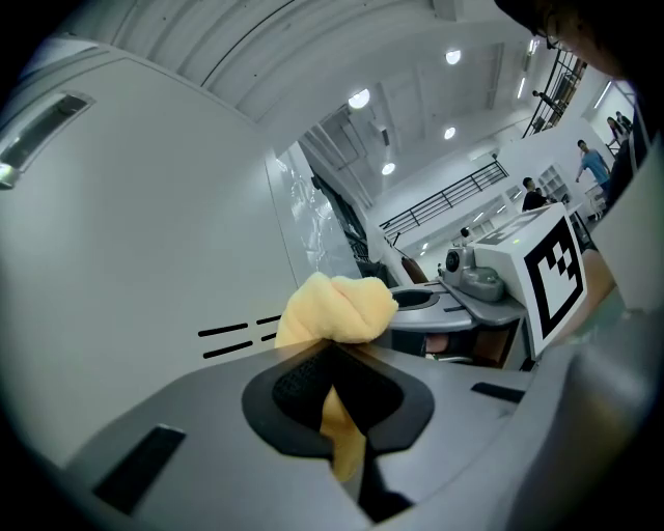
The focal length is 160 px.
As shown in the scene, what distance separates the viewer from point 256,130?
0.715 ft

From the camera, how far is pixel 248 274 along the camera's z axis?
105 millimetres

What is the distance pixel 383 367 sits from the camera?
64mm

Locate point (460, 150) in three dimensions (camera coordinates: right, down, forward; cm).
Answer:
(532.6, -460.6, 451.0)

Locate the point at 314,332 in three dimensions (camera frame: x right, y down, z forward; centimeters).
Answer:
(-1.0, 4.7, 9.9)

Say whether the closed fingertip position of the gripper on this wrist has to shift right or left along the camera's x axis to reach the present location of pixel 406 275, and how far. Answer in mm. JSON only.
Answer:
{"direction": "right", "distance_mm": 468}

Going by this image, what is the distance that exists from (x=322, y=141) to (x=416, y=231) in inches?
178.69

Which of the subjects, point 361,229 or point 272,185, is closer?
point 272,185

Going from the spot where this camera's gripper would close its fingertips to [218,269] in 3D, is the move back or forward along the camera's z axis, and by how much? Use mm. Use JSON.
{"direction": "back", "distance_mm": 24}

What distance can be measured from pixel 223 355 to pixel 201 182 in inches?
4.96

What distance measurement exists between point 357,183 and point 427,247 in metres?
4.608

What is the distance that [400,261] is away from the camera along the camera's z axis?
39.09 inches

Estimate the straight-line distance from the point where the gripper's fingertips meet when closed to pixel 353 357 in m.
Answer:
0.032

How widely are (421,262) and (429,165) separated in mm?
4490

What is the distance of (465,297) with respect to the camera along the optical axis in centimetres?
9.0

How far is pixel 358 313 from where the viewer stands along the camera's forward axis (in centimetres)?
8.5

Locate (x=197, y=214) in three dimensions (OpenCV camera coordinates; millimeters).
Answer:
(-91, -33, 86)

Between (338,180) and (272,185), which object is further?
(338,180)

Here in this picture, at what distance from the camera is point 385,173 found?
5177mm

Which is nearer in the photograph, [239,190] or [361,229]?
[239,190]

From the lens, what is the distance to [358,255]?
3471mm

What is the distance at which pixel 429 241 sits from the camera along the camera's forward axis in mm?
6016

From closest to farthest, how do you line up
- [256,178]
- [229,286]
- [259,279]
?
[229,286] < [259,279] < [256,178]

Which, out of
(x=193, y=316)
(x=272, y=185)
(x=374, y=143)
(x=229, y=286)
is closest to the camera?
(x=193, y=316)

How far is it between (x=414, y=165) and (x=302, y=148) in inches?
185.52

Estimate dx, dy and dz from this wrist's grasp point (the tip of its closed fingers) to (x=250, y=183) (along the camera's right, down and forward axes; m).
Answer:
(-0.095, -0.140, 0.039)

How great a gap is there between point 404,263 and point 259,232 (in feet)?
3.409
